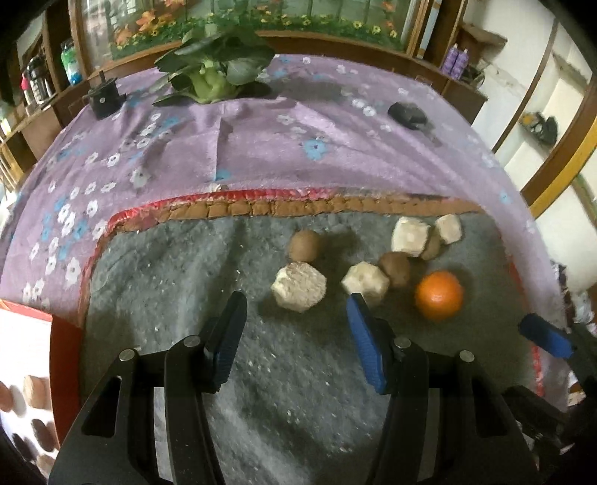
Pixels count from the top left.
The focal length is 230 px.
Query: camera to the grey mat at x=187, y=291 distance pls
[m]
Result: About 0.126 m.
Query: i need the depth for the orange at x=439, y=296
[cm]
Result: 11.7 cm or so.
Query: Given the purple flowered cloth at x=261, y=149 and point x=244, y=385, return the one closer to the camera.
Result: Pretty sure it's point x=244, y=385.
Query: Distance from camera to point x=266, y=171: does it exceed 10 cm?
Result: yes
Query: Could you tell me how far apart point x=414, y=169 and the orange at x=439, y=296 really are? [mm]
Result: 156 mm or so.
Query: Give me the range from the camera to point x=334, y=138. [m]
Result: Close to 0.229 m.
